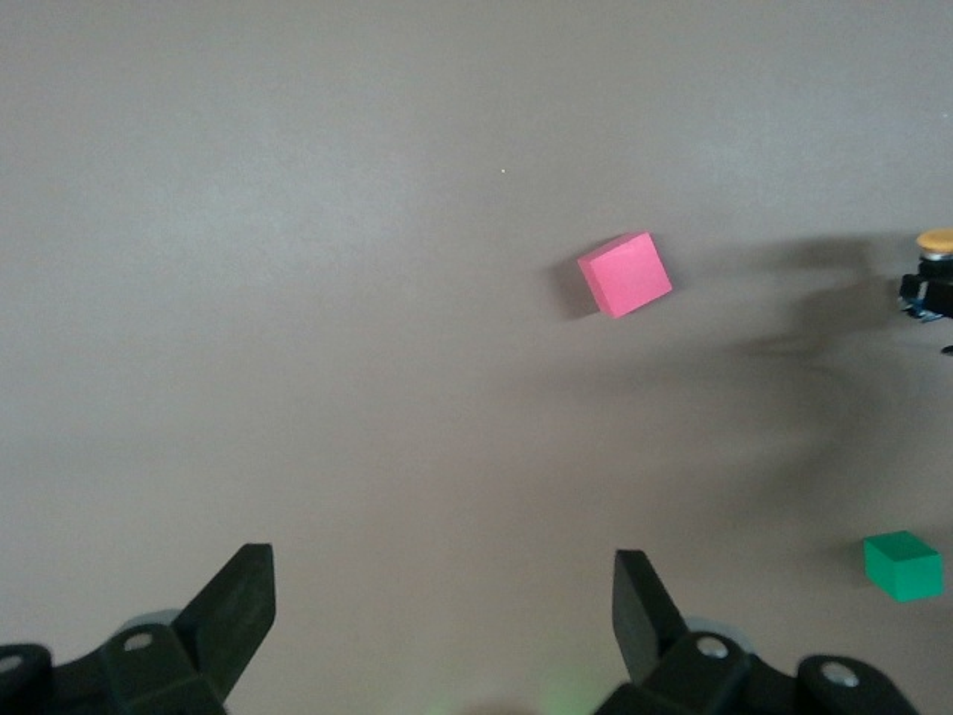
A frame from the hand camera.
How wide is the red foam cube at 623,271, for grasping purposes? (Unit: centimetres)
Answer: 6.5 cm
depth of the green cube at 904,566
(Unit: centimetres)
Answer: 60.5 cm
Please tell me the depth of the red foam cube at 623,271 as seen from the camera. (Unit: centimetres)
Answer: 52.6 cm
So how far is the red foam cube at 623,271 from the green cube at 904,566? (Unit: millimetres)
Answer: 443 mm
